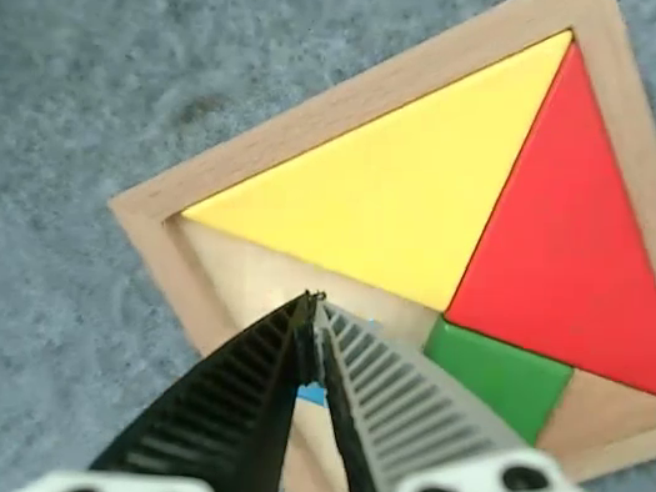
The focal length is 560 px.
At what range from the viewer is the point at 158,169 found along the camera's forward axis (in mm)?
142

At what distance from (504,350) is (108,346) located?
107 mm

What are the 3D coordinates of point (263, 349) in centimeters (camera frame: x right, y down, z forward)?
(-1.3, 2.0, 11.0)

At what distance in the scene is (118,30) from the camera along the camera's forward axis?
131 millimetres

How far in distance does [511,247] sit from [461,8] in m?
0.06

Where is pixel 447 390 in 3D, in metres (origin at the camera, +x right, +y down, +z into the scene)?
(0.020, 0.024, 0.093)

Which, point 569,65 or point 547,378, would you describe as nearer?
point 569,65

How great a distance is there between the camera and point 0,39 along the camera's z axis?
13.4 cm

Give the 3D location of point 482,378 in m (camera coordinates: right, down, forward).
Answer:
(0.039, 0.034, 0.143)

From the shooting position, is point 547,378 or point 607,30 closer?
point 607,30

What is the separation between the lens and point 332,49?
0.421 feet

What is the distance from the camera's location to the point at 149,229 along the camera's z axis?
13.9cm

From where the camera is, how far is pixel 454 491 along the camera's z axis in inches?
2.84

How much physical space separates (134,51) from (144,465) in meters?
0.09

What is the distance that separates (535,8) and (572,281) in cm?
6.2

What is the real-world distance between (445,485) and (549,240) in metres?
0.07

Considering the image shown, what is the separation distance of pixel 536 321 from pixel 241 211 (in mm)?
76

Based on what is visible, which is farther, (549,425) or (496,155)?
(549,425)

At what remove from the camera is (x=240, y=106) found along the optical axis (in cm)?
13.5

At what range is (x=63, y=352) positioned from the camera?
0.533 ft

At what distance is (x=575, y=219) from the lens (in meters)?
0.13
